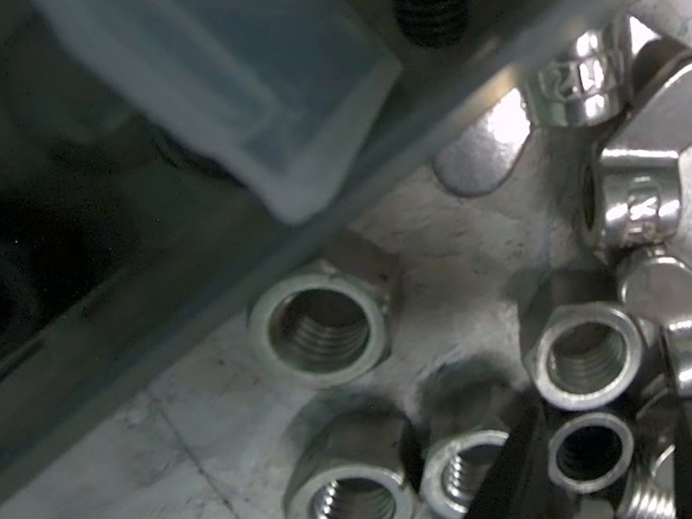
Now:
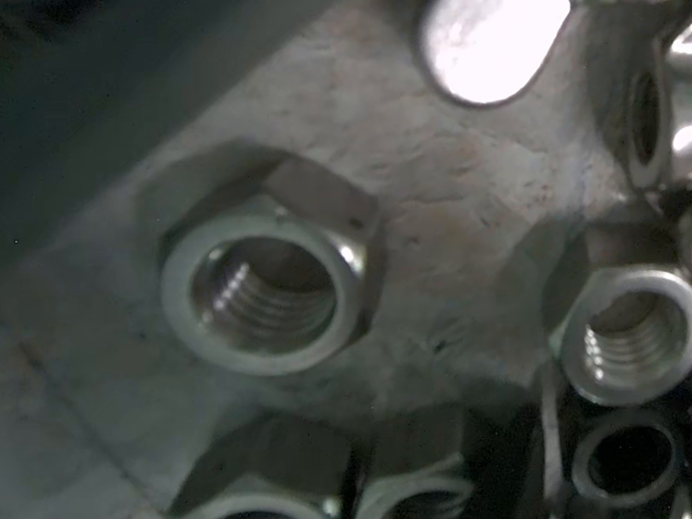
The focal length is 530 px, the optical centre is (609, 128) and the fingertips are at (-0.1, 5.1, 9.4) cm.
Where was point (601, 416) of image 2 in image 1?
[565, 418]
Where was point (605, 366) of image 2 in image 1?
[566, 380]
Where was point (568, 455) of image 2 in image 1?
[545, 445]
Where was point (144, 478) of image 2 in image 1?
[214, 474]
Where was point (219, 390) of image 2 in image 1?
[277, 402]
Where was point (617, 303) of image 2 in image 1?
[576, 331]
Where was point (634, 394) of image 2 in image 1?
[589, 401]
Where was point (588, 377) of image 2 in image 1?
[553, 388]
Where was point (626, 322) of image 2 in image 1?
[583, 346]
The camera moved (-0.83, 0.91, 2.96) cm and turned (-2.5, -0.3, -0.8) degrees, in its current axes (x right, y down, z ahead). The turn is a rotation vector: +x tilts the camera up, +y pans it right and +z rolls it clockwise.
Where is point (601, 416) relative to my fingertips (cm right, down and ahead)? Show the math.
Same point in image 1: (565, 418)
Lens distortion: small
With the camera's turn undone = (565, 418) rotated by (2.5, 0.3, 0.8) degrees = (565, 388)
Shift in x = 565 − 601 = -36 px
Pixels from centre = 565 − 609 = -44 px
Depth = (focal length × move right − pixels from centre × move ahead) / shift = (530 × (-0.83) − (-44) × 2.96) / (-36) = (-439.9 − (-130.24)) / (-36) = -309.66 / (-36) = 8.6 cm
Right of the camera ≈ -0.1 cm
Down from the camera ≈ 4.4 cm
From the fingertips = (right, down, depth) − fingertips = (-0.1, 4.4, 8.6) − (-0.1, 5.1, 9.4) = (0.0, -0.7, -0.8) cm
Is that point where the fingertips would close? yes
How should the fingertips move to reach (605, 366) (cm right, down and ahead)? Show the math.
Same point in image 1: (566, 380)
Lens distortion: small
With the camera's turn undone = (566, 380) rotated by (2.5, 0.3, 0.8) degrees = (566, 352)
Shift in x = 566 − 605 = -39 px
Pixels from centre = 566 − 609 = -43 px
Depth = (focal length × move right − pixels from centre × move ahead) / shift = (530 × (-0.83) − (-43) × 2.96) / (-39) = (-439.9 − (-127.28)) / (-39) = -312.62 / (-39) = 8.0 cm
Right of the camera ≈ -0.1 cm
Down from the camera ≈ 3.4 cm
From the fingertips = (right, down, depth) − fingertips = (-0.1, 3.4, 8.0) − (-0.1, 5.1, 9.4) = (0.0, -1.7, -1.4) cm
Is that point where the fingertips would close? no
